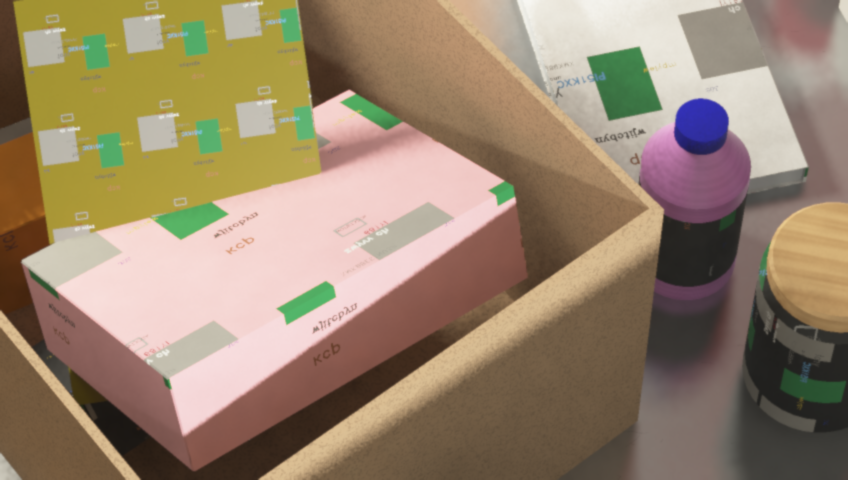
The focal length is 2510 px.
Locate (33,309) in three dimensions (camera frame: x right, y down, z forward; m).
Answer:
(-0.233, 0.041, 1.495)

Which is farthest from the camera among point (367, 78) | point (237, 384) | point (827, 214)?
point (367, 78)

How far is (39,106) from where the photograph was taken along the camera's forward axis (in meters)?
1.335

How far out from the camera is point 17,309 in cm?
149.4

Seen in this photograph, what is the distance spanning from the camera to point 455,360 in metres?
1.228

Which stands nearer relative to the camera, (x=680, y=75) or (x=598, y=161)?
(x=598, y=161)

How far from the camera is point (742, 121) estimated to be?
1.547 meters

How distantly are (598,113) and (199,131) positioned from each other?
30.8 centimetres

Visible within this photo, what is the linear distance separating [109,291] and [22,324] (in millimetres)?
210

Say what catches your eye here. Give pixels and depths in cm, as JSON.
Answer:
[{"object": "bottle", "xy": [696, 198], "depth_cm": 141.2}]

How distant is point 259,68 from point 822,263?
1.059 feet

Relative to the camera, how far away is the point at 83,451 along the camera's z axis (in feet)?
4.057

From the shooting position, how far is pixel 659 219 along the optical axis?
127.3cm

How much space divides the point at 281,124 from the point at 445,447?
20.0cm

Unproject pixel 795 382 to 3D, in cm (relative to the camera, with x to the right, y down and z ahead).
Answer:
(20.8, 8.0, 140.1)

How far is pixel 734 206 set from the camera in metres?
1.427

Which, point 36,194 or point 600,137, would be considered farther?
point 600,137

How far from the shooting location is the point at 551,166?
134.0cm
